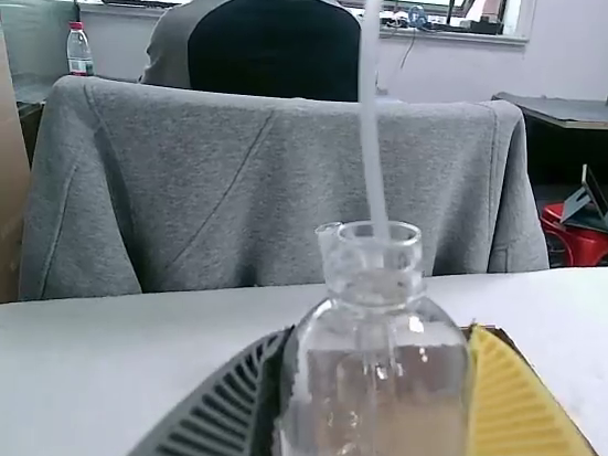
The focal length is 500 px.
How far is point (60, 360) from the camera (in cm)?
41.4
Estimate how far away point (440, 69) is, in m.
2.246
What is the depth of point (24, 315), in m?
0.477
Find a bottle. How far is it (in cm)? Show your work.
Position in the image: (376, 391)
Opposite edges: (284, 360), (469, 360)
Size in the image = 469 - 284 = 185 px
True size ~ 4.0 cm
Depth = focal length * true size / size in the image = 500 * 4.0 / 185 = 10.8 cm
